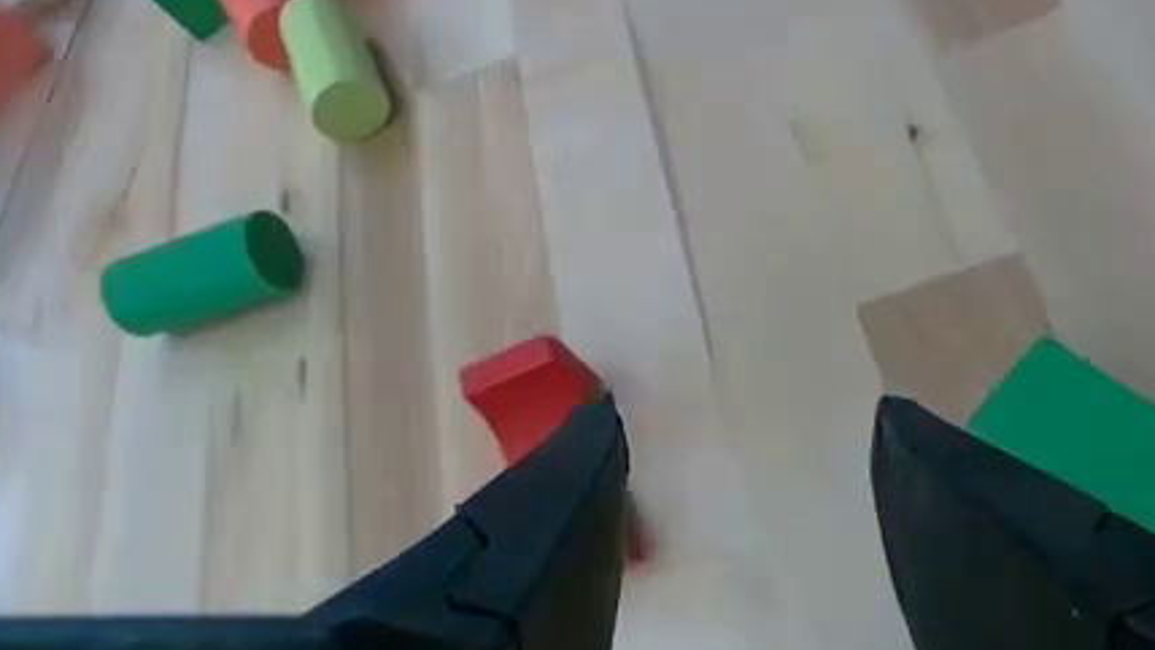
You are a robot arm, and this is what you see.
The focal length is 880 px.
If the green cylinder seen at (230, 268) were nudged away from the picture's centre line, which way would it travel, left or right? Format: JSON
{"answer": "left"}

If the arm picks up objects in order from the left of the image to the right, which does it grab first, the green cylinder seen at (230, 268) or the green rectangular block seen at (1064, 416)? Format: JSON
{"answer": "the green cylinder"}

